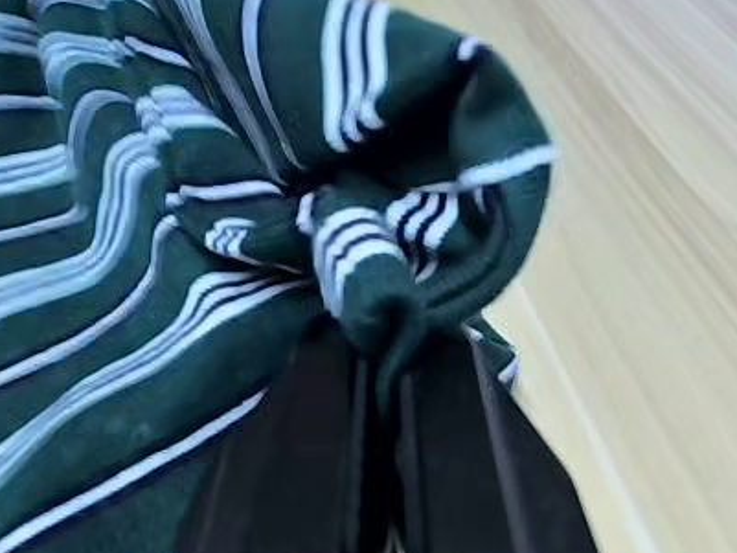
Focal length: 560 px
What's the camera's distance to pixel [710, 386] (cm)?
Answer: 19.7
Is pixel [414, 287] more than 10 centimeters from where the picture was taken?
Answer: No
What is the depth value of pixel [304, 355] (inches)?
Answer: 2.9
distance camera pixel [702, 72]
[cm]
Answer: 37.6
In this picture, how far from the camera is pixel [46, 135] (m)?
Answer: 0.172
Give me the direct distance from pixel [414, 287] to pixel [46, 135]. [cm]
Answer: 15.0
